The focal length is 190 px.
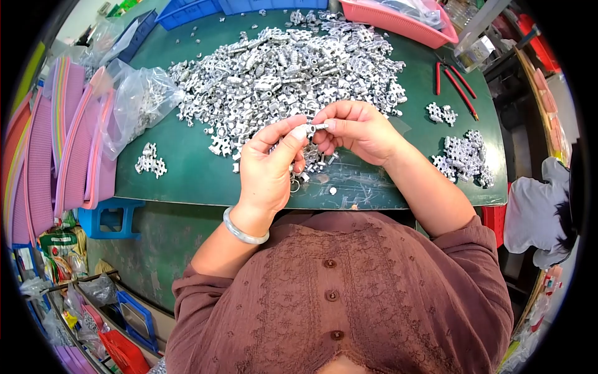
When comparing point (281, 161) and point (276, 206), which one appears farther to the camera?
point (276, 206)

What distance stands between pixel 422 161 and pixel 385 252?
0.130m

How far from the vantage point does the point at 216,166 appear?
31.0cm

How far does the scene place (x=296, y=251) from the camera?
21.1 cm

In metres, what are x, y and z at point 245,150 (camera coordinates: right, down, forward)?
(-0.052, -0.041, 0.207)

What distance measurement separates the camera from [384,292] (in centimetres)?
15.1

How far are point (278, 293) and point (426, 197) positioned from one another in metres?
0.228

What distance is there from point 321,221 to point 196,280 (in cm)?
21.5

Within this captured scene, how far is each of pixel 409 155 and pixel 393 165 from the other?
0.028m

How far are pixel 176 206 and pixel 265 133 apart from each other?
107.7 cm

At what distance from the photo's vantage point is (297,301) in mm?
159

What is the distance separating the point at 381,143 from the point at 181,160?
0.337 meters

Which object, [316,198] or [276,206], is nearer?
[276,206]

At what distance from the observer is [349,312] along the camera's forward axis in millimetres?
148

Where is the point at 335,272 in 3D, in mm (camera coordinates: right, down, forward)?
(44, 88, 179)

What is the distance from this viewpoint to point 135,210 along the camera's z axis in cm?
108.2

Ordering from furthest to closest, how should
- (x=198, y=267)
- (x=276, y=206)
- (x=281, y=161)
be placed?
1. (x=198, y=267)
2. (x=276, y=206)
3. (x=281, y=161)

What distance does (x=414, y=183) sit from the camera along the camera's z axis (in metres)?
0.223

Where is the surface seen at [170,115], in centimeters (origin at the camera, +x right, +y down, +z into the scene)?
(-25.9, -15.2, 32.4)

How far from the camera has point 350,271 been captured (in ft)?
0.590

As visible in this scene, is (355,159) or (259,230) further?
(355,159)

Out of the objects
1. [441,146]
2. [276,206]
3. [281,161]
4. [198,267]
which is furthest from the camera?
[441,146]

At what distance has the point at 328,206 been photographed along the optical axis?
29.4 centimetres
